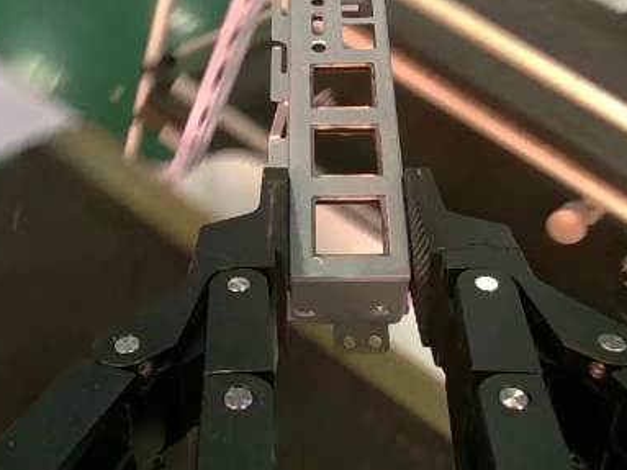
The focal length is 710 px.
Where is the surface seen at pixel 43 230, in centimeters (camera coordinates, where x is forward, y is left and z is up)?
(49.7, 18.9, 0.4)

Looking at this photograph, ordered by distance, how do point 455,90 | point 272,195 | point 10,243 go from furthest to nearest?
point 455,90
point 10,243
point 272,195

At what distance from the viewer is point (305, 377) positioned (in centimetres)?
51.8

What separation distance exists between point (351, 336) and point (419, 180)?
39 mm

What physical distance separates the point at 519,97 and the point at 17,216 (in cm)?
78.6

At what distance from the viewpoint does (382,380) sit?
21.56 inches

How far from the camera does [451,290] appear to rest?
122mm

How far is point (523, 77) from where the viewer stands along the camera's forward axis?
1082 mm

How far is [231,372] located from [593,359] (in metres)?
0.053

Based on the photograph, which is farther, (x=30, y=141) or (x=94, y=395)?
(x=30, y=141)

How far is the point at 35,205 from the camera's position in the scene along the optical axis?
50.7 centimetres

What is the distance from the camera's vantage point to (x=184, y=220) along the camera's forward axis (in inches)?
21.57

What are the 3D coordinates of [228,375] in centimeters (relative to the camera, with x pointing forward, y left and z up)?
(10.1, 1.2, -2.0)

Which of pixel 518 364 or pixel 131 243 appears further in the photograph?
pixel 131 243

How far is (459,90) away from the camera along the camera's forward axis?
107.1 cm

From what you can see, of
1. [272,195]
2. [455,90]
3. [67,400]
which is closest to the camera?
[67,400]

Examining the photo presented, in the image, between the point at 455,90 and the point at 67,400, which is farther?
the point at 455,90

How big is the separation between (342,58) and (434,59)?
89.3cm

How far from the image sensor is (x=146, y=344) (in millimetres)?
109

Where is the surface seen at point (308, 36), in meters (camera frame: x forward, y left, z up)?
(0.183, 0.001, 0.052)

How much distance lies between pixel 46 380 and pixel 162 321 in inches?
13.81

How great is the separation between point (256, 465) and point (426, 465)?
1.529ft

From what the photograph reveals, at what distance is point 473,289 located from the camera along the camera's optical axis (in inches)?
4.70
